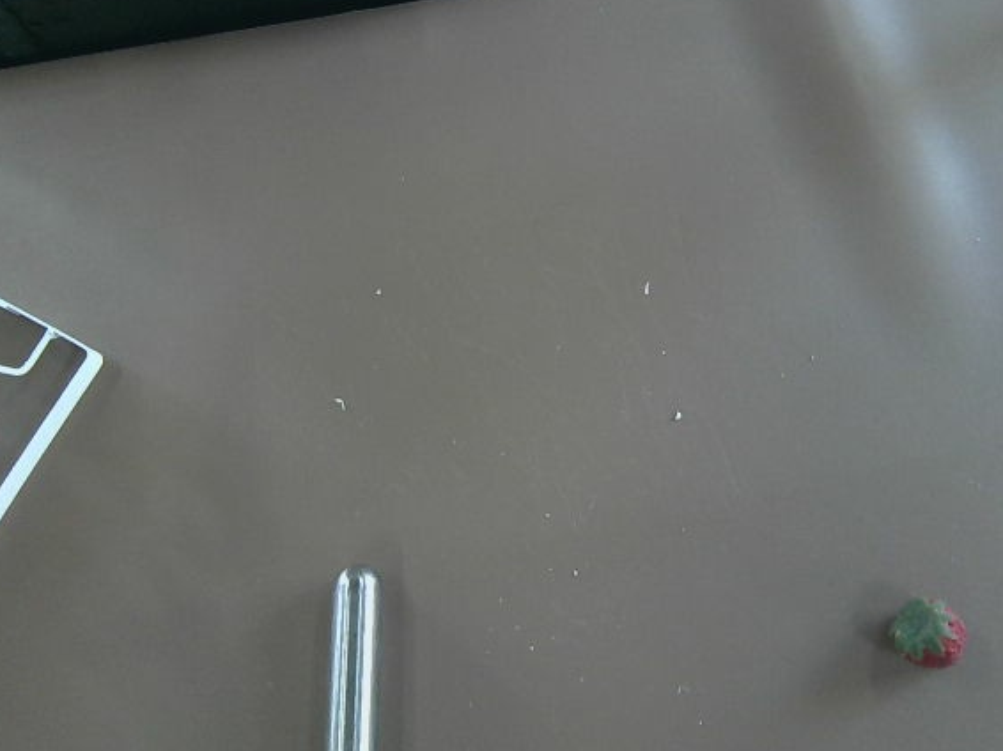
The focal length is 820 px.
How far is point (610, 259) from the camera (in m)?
0.46
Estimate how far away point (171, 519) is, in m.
0.42
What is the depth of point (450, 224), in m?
0.46
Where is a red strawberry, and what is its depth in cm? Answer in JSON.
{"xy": [929, 633], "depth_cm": 38.7}
